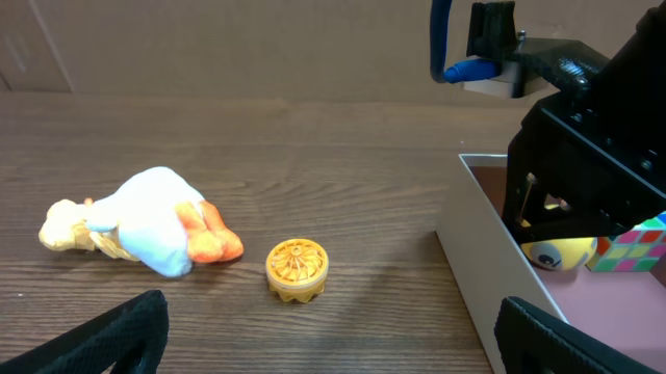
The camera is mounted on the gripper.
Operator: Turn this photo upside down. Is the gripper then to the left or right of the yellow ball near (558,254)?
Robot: right
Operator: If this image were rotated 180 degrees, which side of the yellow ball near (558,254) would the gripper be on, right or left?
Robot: right
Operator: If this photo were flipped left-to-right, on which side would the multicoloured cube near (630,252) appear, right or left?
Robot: left
